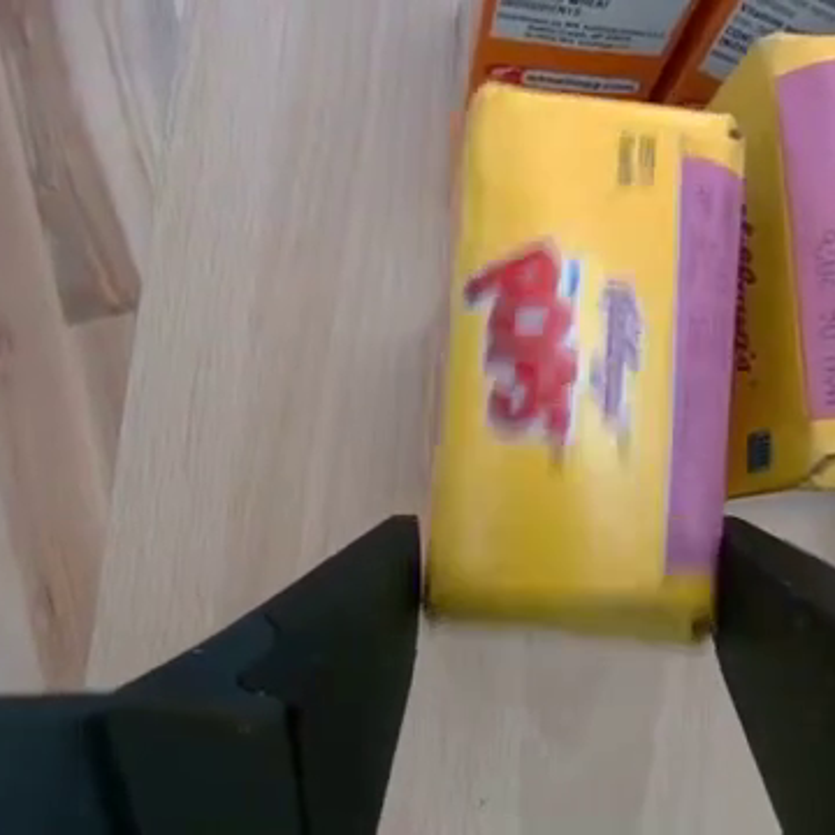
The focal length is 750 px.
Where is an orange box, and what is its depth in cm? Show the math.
Pixel: (592, 47)
Edges: (474, 49), (673, 49)
Size in the image = 673 - 474 = 199 px
Physical size ~ 4.2 cm
Depth = focal length * physical size / size in the image = 750 * 4.2 / 199 = 15.8 cm
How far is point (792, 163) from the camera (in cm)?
11.0
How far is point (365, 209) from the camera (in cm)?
22.6
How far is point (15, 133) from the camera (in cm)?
36.4
